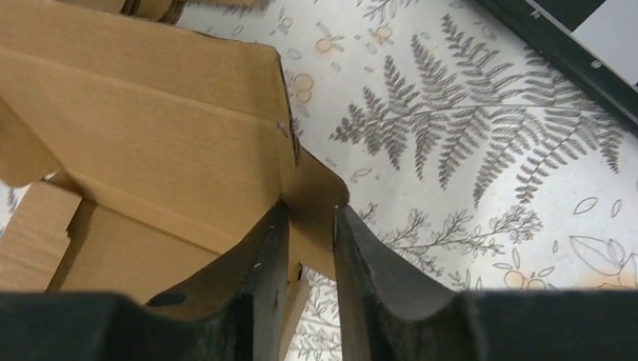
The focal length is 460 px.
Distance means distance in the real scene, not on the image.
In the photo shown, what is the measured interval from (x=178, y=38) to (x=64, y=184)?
14.0cm

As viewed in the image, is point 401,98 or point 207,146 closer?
point 207,146

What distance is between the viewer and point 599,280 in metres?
0.218

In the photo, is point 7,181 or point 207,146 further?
point 7,181

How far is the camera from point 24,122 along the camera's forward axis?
174mm

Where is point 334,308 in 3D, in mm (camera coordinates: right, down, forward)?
(8, 67, 242)

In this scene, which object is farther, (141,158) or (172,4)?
(172,4)

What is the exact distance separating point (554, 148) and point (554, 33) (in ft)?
0.183

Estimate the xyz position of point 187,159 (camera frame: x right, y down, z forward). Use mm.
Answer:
(-44, -7, 154)

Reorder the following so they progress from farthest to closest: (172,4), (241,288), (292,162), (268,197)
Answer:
(172,4)
(268,197)
(292,162)
(241,288)

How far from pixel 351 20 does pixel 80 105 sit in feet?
0.508

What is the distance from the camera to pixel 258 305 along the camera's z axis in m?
0.080

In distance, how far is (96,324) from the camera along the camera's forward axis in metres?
0.032

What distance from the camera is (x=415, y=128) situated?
0.787 feet

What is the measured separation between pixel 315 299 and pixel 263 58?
0.167m

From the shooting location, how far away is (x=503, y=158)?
23.0 cm

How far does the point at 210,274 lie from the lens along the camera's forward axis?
89 millimetres

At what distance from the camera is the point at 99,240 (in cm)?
22.2

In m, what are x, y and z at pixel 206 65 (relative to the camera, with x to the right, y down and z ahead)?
(-0.028, -0.029, 0.112)

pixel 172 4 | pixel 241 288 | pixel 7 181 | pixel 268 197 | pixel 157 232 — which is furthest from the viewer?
pixel 172 4

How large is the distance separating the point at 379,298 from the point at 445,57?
0.633 feet

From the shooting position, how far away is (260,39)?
0.855 feet

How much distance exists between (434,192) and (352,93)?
0.069 m
